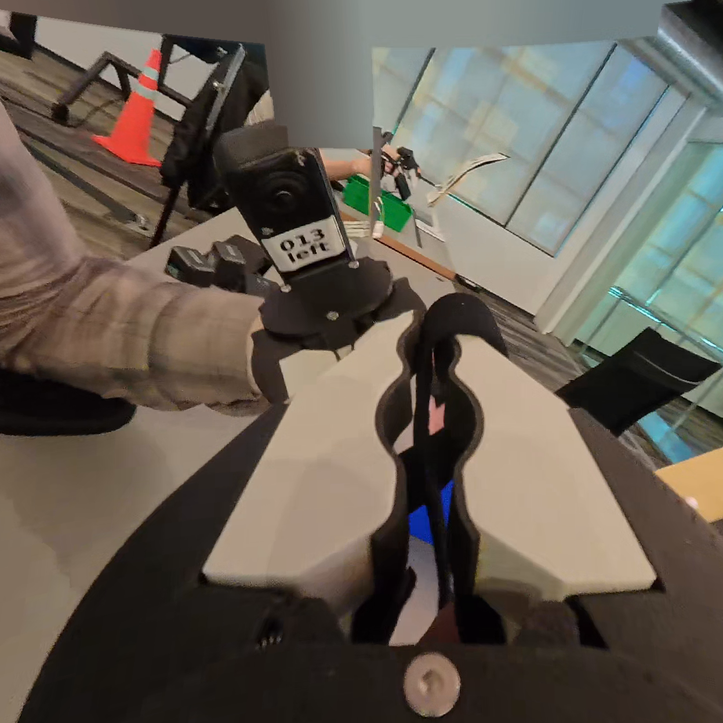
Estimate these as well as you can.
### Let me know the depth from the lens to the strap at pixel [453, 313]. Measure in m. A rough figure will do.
0.12 m

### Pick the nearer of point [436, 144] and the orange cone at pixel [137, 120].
The orange cone at pixel [137, 120]

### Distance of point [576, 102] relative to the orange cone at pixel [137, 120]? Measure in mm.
3947 mm

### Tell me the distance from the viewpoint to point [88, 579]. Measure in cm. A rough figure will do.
34 cm

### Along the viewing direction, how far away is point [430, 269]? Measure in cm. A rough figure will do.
189 cm

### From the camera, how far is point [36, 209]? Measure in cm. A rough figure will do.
36 cm

